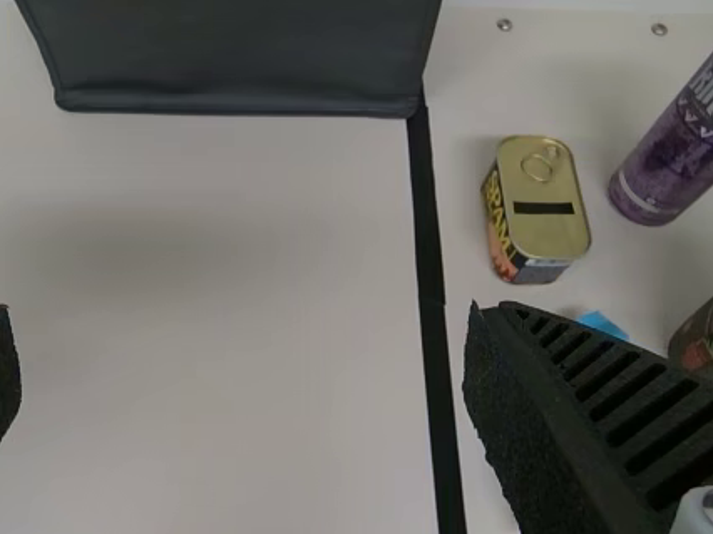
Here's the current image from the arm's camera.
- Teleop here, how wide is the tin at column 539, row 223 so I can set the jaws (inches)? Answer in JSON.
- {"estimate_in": 2.5}
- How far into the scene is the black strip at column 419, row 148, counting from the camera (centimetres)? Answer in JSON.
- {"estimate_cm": 53.3}
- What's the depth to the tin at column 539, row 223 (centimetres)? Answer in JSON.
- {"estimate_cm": 45.1}
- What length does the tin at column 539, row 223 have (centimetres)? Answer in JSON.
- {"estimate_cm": 11.0}
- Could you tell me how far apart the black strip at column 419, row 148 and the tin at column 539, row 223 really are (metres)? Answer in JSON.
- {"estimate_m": 0.126}
